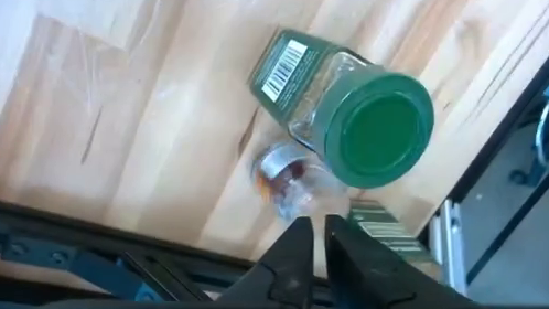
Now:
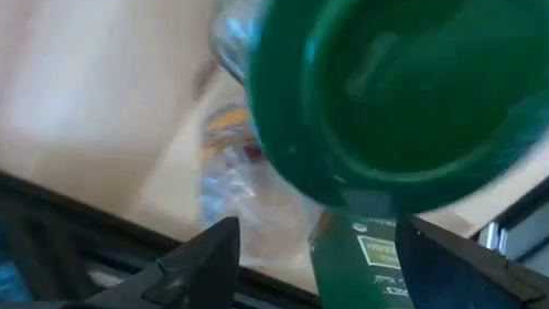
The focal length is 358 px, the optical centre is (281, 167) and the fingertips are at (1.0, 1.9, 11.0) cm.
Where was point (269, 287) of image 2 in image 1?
[324, 284]
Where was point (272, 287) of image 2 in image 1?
[325, 284]
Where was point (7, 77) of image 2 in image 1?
[122, 164]
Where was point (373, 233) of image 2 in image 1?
[369, 219]
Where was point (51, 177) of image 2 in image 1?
[148, 226]
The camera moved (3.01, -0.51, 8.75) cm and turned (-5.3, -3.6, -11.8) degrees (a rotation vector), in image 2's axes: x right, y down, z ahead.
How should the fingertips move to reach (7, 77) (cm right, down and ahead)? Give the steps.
Match in image 1: (122, 164)
Lens distortion: small
Without the rotation = (122, 164) rotated by (5.3, 3.6, 11.8) degrees = (154, 102)
Disparity in x = 154 - 7 = 147 px
Pixels from centre = 154 - 281 = -127 px
Depth = (focal length * move right - pixels from centre * move ahead) / disparity = (358 * 3.01 - (-127) * 8.75) / 147 = (1077.58 - (-1111.25)) / 147 = 2188.83 / 147 = 14.9 cm
Right of the camera: about -11.6 cm
Down from the camera: about -3.8 cm
Offset = (right, down, depth) - fingertips = (-11.6, -3.8, 14.9) - (1.0, 1.9, 11.0) = (-12.6, -5.7, 3.9) cm
Between the fingers? no
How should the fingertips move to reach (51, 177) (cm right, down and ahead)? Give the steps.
Match in image 1: (148, 226)
Lens distortion: small
Without the rotation = (148, 226) rotated by (5.3, 3.6, 11.8) degrees = (168, 166)
Disparity in x = 168 - 51 = 117 px
Pixels from centre = 168 - 281 = -113 px
Depth = (focal length * move right - pixels from centre * move ahead) / disparity = (358 * 3.01 - (-113) * 8.75) / 117 = (1077.58 - (-988.75)) / 117 = 2066.33 / 117 = 17.7 cm
Right of the camera = (x - centre x) * depth / focal length = (51 - 281) * 17.7 / 358 = -11.4 cm
Down from the camera = (y - centre y) * depth / focal length = (177 - 167) * 17.7 / 358 = 0.5 cm
Offset = (right, down, depth) - fingertips = (-11.4, 0.5, 17.7) - (1.0, 1.9, 11.0) = (-12.4, -1.4, 6.7) cm
Between the fingers? no
